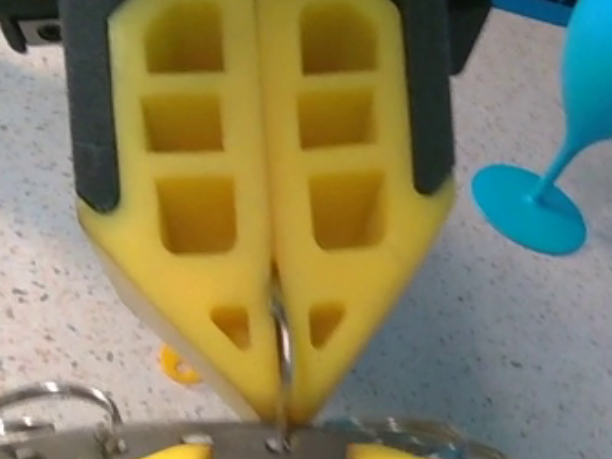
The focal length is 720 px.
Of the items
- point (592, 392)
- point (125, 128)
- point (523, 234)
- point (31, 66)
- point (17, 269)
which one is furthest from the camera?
point (523, 234)

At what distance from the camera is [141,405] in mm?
268

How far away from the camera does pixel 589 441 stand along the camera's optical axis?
1.064ft

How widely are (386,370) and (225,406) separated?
0.078 meters

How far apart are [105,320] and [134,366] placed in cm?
2.4

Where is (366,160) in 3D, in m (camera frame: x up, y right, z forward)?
(0.009, 0.008, 0.097)

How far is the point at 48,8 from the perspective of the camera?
125 millimetres

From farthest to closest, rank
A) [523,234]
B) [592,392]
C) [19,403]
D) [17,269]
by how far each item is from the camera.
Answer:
1. [523,234]
2. [592,392]
3. [17,269]
4. [19,403]

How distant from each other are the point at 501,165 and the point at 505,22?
0.226 meters

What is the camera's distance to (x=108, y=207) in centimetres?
9.2

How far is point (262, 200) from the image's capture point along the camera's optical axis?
0.314 ft

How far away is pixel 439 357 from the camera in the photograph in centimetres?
33.3

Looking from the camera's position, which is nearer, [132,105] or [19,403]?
[132,105]

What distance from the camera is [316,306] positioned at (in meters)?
0.097

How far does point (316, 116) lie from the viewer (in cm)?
10.0

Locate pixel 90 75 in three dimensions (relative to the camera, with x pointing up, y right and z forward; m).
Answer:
(0.021, -0.029, 0.094)

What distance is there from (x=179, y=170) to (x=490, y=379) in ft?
0.886

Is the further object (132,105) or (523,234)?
(523,234)

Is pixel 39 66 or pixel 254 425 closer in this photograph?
pixel 254 425

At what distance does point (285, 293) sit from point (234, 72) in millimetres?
30

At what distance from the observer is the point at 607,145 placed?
526 millimetres

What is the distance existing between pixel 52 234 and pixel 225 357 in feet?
0.784

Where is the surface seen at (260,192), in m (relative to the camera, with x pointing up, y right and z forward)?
(0.005, -0.006, 0.095)
